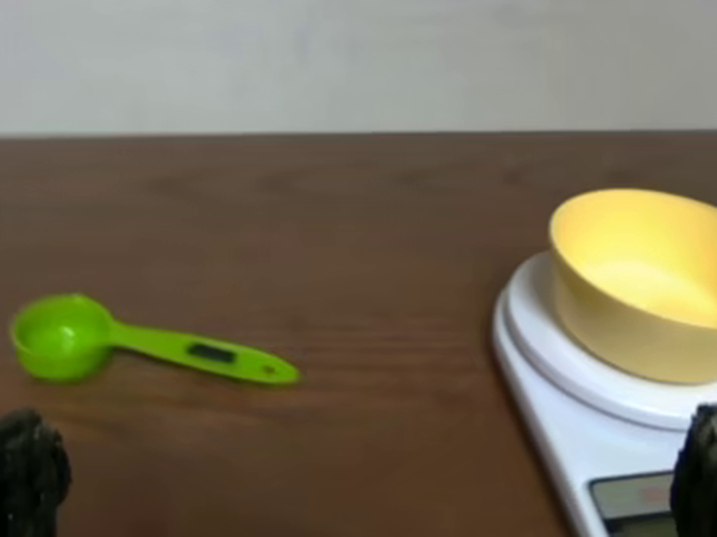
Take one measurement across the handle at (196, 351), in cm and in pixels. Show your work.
Physical size ≈ 9.7 cm
Opposite edges: (111, 330), (297, 377)
Apparent size = sqrt((297 - 111)^2 + (377 - 330)^2) = 192 px
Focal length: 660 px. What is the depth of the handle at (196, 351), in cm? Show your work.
Distance from the camera = focal length * physical size / apparent size = 660 * 9.7 / 192 = 33.3 cm
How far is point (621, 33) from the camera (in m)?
0.638
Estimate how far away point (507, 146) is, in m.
0.631
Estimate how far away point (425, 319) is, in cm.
39.0
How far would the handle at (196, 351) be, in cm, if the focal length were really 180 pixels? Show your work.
Distance from the camera = focal length * physical size / apparent size = 180 * 9.7 / 192 = 9.1 cm
